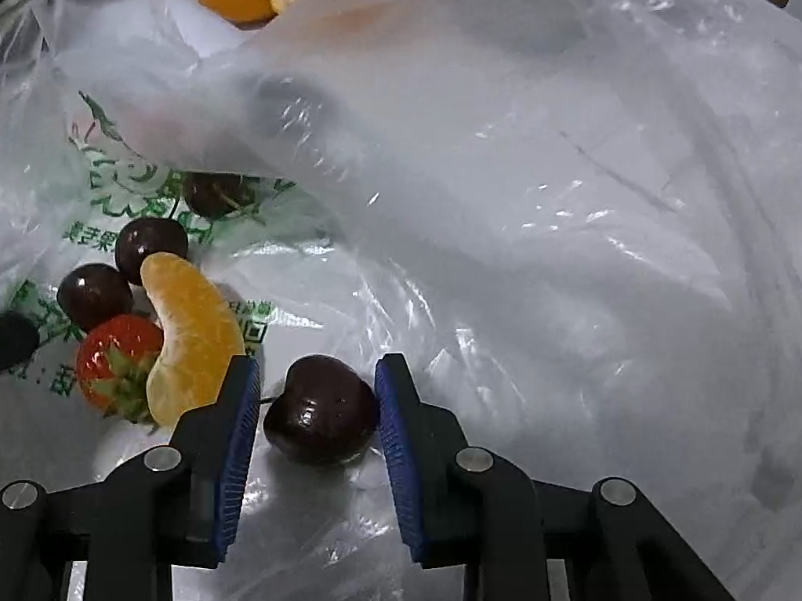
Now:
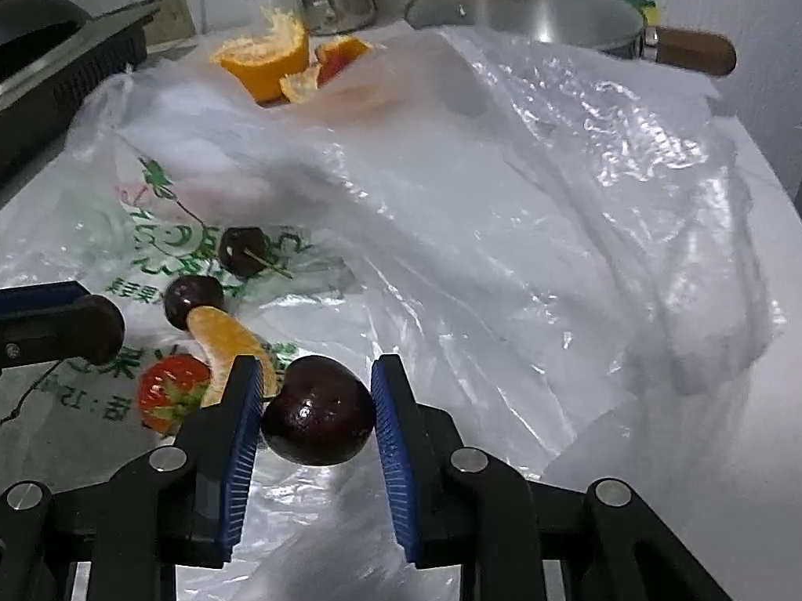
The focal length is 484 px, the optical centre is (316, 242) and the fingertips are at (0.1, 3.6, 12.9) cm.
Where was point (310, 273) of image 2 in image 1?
[290, 218]
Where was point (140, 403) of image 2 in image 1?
[79, 374]
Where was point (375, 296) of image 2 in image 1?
[366, 254]
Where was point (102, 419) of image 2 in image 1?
[48, 392]
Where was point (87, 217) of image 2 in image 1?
[36, 157]
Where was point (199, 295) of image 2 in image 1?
[155, 241]
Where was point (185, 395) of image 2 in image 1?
[132, 366]
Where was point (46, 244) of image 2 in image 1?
out of view
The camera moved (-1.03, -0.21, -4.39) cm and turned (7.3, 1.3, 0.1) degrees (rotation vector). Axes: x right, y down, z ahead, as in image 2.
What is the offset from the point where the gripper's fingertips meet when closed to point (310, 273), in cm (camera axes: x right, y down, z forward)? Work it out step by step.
In image 1: (290, 218)
Lens distortion: small
With the camera's turn undone = (290, 218) rotated by (-7.3, -1.3, -0.1) degrees = (279, 280)
Parallax in x = 279 - 310 = -31 px
Pixels from centre = 279 - 316 = -37 px
Depth = (focal length * move right - pixels from centre * move ahead) / parallax = (484 * (-1.03) - (-37) * (-4.39)) / (-31) = (-498.52 - 162.43) / (-31) = -660.95 / (-31) = 21.3 cm
Right of the camera = (x - centre x) * depth / focal length = (310 - 316) * 21.3 / 484 = -0.3 cm
Down from the camera = (y - centre y) * depth / focal length = (273 - 242) * 21.3 / 484 = 1.4 cm
From the fingertips = (right, down, depth) - fingertips = (-0.3, 1.4, 21.3) - (0.1, 3.6, 12.9) = (-0.4, -2.2, 8.4) cm
Is that point where the fingertips would close? no
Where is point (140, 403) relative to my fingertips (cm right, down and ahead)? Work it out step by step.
In image 1: (79, 374)
Lens distortion: too large to triangulate
Depth by eye: about 16.5 cm
Right of the camera: about -6.6 cm
Down from the camera: about 6.0 cm
From the fingertips = (right, down, depth) - fingertips = (-6.6, 6.0, 16.5) - (0.1, 3.6, 12.9) = (-6.7, 2.4, 3.6) cm
Is that point where the fingertips would close? no
